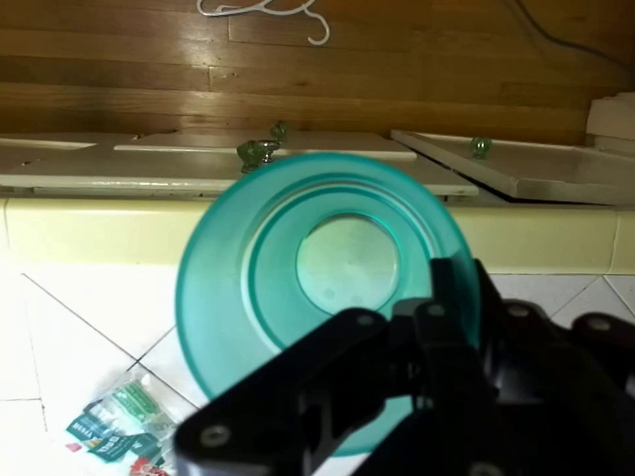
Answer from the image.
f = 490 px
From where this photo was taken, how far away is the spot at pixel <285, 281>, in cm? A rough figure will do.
19
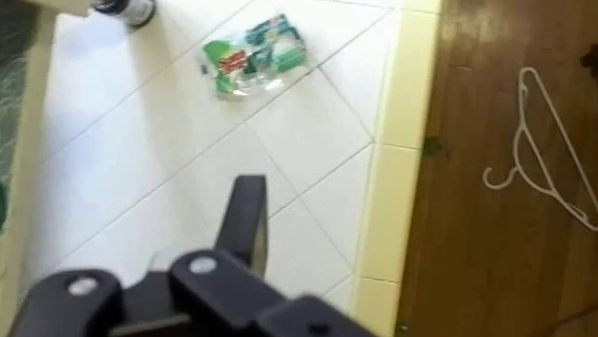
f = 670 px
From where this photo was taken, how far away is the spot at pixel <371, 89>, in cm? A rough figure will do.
76
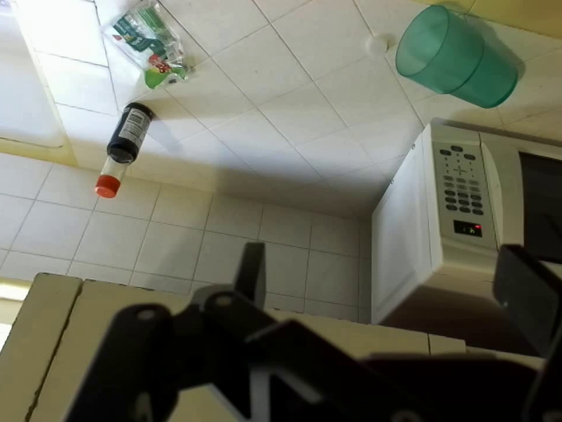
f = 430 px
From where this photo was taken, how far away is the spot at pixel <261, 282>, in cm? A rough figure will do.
14
